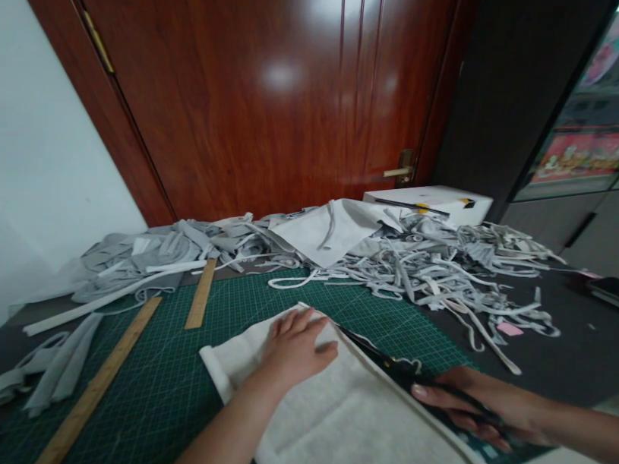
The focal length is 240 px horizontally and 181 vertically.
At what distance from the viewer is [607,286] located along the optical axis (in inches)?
18.51

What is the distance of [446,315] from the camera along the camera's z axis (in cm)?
42.6

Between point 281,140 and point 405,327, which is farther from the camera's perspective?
point 281,140

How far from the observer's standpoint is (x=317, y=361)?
31.4 cm

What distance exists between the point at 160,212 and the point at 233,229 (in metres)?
0.30

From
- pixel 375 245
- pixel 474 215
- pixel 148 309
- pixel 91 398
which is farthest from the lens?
pixel 474 215

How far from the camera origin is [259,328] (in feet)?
1.31

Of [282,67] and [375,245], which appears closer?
[375,245]

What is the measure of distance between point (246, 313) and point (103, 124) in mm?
701

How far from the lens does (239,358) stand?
34.7cm

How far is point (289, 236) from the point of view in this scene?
0.53 metres

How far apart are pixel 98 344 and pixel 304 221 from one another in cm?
46.0

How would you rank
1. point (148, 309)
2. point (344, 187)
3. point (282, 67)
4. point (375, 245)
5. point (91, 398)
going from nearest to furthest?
point (91, 398) → point (148, 309) → point (375, 245) → point (282, 67) → point (344, 187)

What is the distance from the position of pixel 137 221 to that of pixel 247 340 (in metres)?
0.65

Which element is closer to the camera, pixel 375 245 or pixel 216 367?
pixel 216 367

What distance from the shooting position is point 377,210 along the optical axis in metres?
0.57

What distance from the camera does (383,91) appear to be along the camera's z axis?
74.8 centimetres

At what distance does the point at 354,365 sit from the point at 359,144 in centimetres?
82.0

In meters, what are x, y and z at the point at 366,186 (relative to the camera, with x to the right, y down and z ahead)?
(0.220, -0.236, 0.929)

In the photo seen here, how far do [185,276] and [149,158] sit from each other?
1.526 ft

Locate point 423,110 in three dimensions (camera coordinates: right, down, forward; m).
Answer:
(0.382, -0.545, 0.808)

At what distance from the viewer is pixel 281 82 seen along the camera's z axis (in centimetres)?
66.4

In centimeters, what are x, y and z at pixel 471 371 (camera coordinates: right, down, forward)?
(18.3, 21.1, 27.3)
